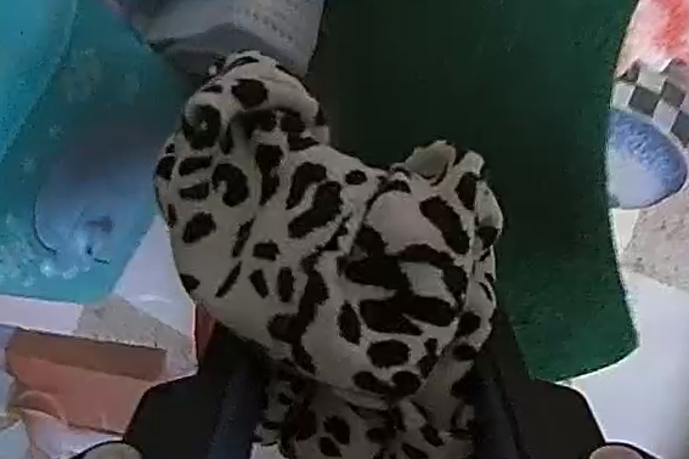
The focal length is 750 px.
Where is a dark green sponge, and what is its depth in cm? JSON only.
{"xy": [485, 44], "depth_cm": 16.1}
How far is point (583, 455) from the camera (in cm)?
7.8
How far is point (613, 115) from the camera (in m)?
0.182
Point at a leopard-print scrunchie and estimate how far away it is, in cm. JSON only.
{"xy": [350, 268], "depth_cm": 9.3}
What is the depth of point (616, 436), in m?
0.159
